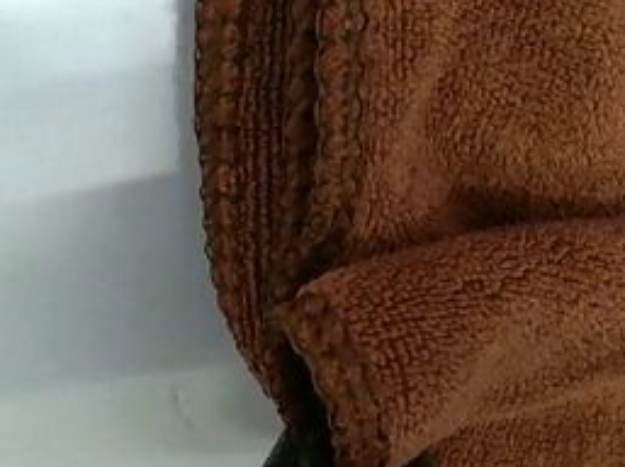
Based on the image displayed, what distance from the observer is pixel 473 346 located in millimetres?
122

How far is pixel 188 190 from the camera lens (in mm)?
132

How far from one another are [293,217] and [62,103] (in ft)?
0.100

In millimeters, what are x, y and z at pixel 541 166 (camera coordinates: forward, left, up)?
(130, -31, 9)

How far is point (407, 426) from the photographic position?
0.114m

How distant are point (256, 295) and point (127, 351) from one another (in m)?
0.030

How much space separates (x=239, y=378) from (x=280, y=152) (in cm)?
5.2

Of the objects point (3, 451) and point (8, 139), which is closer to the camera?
point (8, 139)

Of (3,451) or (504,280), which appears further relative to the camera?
(3,451)

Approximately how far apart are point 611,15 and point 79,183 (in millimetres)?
71

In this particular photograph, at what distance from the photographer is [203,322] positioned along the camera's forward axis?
147mm

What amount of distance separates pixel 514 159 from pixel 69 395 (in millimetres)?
75

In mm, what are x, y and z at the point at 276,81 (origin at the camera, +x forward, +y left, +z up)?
(115, 4, 18)

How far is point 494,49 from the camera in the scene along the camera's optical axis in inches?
4.72

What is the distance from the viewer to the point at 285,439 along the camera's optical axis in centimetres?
13.2

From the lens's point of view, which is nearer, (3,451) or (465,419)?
(465,419)

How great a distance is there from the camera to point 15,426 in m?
0.146

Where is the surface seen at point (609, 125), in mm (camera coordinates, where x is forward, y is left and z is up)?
(129, -41, 15)

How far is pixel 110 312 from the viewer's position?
139mm

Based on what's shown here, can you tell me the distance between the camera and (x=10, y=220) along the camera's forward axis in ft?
0.410
